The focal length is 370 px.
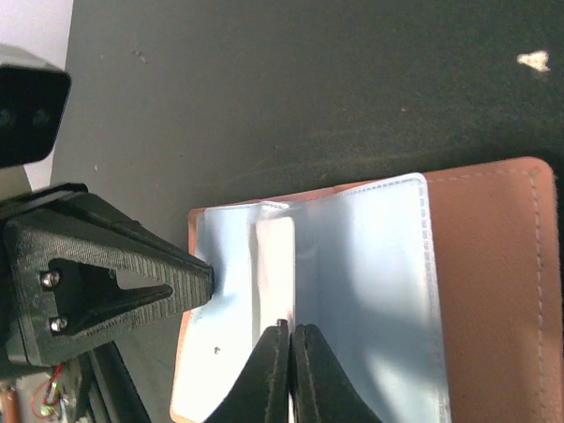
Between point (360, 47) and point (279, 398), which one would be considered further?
point (360, 47)

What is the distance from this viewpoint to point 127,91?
29.9 centimetres

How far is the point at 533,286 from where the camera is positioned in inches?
3.12

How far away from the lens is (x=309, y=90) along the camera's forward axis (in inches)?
5.38

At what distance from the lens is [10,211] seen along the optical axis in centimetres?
14.3

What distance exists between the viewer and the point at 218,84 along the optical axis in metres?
0.187

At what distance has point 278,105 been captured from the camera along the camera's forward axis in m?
0.150

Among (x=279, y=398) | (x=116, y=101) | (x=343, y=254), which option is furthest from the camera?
(x=116, y=101)

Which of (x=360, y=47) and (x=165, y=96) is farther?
(x=165, y=96)

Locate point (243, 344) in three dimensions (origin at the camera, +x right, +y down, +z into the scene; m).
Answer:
(-0.016, 0.053, 0.145)

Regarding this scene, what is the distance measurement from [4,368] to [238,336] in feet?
0.325

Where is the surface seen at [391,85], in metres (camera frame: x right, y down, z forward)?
(0.033, -0.038, 0.110)

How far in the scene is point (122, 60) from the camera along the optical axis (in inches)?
12.51

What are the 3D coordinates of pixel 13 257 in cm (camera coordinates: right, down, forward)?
(-10.3, 1.8, 13.8)

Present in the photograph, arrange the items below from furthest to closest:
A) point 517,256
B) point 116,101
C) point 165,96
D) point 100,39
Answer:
point 100,39 > point 116,101 > point 165,96 > point 517,256

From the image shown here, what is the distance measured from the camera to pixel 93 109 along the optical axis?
38.4 cm

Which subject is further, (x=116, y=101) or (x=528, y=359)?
(x=116, y=101)

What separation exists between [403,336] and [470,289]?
0.067ft

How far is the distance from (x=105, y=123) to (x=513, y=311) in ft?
1.179

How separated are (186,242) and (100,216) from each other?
54mm

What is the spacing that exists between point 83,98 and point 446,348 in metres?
0.458

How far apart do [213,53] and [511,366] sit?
0.186 metres

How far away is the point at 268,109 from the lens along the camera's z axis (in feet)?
0.509
